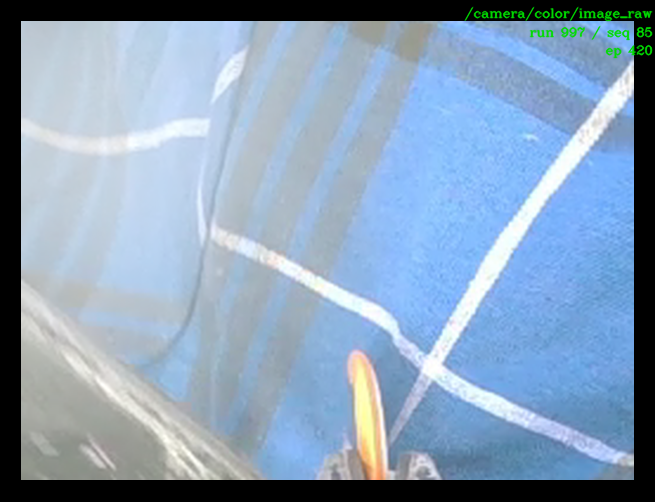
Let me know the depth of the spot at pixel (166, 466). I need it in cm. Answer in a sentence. The estimated depth of the spot at pixel (166, 466) from the camera is 12.8 cm.
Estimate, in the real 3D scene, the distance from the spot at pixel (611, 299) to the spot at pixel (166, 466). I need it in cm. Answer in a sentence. Measured in 3D, the distance from the spot at pixel (611, 299) to the spot at pixel (166, 466) is 7.1 cm.
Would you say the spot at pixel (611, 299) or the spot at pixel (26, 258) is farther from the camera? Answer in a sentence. Of the spot at pixel (611, 299) and the spot at pixel (26, 258), the one farther from the camera is the spot at pixel (26, 258).
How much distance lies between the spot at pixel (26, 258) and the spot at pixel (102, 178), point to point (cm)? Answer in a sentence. The 3D distance between the spot at pixel (26, 258) and the spot at pixel (102, 178) comes to 2.3 cm.
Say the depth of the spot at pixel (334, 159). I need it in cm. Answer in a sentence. The spot at pixel (334, 159) lies at roughly 16.4 cm from the camera.
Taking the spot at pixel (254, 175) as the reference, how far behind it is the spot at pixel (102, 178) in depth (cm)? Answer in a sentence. Behind the spot at pixel (254, 175), at a greater camera distance, sits the spot at pixel (102, 178), by 3.5 cm.
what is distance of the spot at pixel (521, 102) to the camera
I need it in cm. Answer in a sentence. The spot at pixel (521, 102) is at a depth of 15.1 cm.
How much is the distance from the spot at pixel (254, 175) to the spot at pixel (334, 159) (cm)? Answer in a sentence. Going straight from the spot at pixel (254, 175) to the spot at pixel (334, 159) covers 1.6 cm.
